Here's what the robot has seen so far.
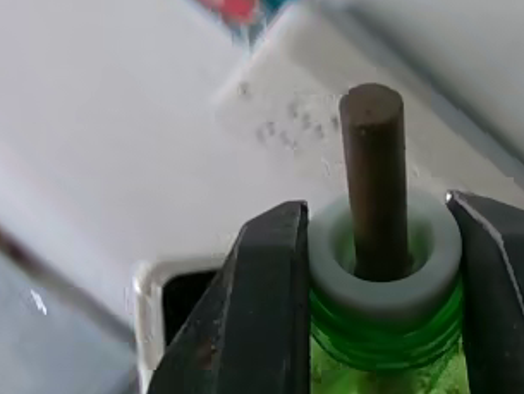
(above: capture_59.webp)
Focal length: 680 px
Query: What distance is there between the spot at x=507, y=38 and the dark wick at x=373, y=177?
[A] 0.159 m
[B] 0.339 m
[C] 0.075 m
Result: [A] 0.159 m
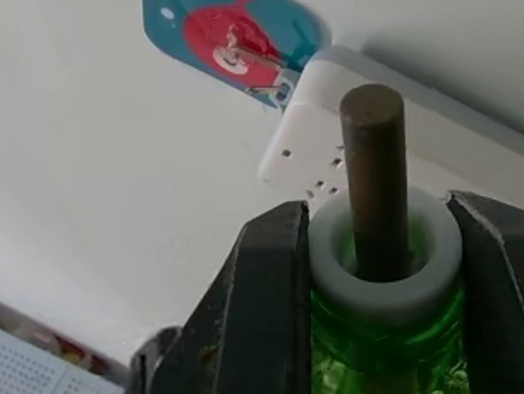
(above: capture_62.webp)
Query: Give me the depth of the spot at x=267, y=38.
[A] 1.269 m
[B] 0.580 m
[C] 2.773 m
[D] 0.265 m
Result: [D] 0.265 m
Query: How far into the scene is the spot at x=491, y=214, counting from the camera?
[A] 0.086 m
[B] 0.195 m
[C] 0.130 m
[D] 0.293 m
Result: [A] 0.086 m
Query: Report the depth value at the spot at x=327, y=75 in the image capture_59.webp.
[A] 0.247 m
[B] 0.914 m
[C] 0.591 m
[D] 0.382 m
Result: [A] 0.247 m
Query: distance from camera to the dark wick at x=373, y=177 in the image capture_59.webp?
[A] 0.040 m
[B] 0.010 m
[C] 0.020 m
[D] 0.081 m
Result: [D] 0.081 m
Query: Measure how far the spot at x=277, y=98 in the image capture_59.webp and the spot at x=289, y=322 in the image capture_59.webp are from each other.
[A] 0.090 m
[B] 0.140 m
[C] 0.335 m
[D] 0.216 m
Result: [D] 0.216 m
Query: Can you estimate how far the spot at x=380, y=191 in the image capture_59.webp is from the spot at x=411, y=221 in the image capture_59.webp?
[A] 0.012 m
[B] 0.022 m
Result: [A] 0.012 m
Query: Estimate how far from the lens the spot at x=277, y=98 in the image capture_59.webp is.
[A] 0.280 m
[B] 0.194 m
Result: [A] 0.280 m
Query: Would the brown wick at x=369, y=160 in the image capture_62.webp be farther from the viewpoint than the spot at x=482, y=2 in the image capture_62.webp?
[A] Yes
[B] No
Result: [B] No
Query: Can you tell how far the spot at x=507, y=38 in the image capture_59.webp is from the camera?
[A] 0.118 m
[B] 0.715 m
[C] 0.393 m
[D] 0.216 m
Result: [D] 0.216 m
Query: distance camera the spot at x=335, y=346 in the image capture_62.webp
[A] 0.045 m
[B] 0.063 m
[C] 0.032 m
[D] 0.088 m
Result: [D] 0.088 m
